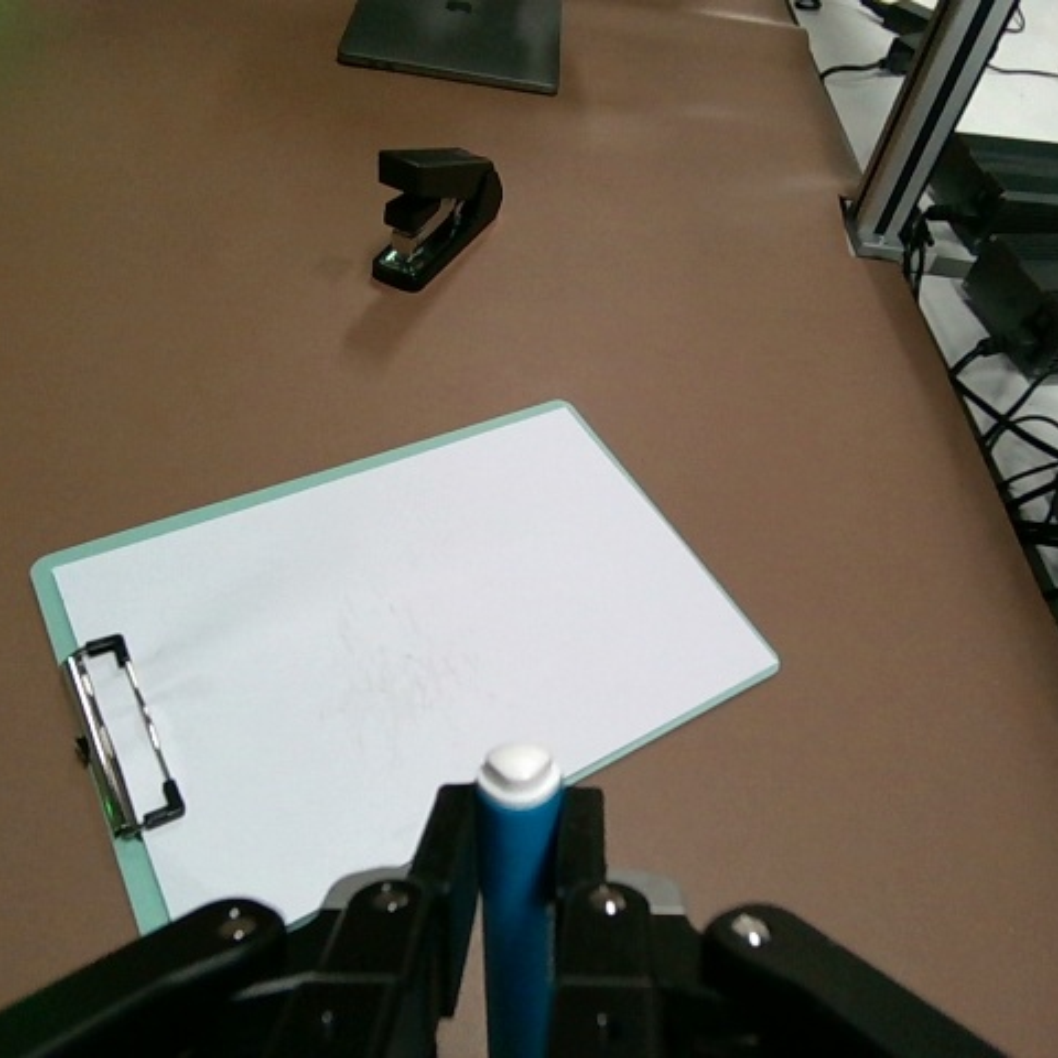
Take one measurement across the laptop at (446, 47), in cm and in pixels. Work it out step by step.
Actual size: about 22.3 cm
Endpoints: (340, 47), (558, 47)
Size in pixels = 558 - 340 = 218 px
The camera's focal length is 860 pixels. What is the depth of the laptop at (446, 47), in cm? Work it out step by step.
Depth = focal length * actual size / size in pixels = 860 * 22.3 / 218 = 88.0 cm
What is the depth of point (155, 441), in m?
0.472
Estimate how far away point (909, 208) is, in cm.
73.8
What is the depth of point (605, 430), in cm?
53.7
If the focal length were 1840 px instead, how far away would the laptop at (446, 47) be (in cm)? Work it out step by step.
Depth = focal length * actual size / size in pixels = 1840 * 22.3 / 218 = 188.2 cm
